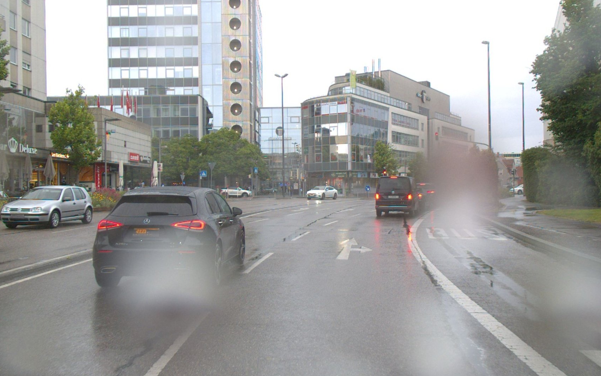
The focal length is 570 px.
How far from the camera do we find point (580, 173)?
36.1 m

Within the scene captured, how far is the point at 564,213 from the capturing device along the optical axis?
23.9 meters

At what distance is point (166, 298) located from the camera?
726cm

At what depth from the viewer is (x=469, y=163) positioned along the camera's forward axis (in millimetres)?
34532

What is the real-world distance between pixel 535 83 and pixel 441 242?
70.9ft

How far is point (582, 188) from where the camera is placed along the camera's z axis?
107ft

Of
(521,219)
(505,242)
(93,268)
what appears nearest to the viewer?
(93,268)

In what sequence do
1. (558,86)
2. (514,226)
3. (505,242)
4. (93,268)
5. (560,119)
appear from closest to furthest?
(93,268), (505,242), (514,226), (558,86), (560,119)

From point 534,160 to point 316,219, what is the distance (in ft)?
88.1

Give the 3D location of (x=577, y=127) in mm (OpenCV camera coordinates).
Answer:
(16268, -3378, 33325)

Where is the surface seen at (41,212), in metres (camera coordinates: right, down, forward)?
(-8.88, 0.79, 19.52)

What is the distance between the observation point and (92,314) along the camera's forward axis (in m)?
7.19

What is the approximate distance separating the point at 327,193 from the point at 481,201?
2974cm

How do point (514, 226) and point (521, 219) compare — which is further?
point (521, 219)

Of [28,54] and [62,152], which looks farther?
[28,54]

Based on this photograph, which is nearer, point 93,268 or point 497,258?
point 93,268

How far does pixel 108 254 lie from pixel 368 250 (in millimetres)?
6634

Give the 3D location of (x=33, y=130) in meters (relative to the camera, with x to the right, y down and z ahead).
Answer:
(-21.20, -4.32, 45.30)

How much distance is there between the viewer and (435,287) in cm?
817

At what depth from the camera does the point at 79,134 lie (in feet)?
144

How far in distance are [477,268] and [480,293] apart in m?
2.49

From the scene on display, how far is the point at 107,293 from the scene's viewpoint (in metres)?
7.50

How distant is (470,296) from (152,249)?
4214 mm
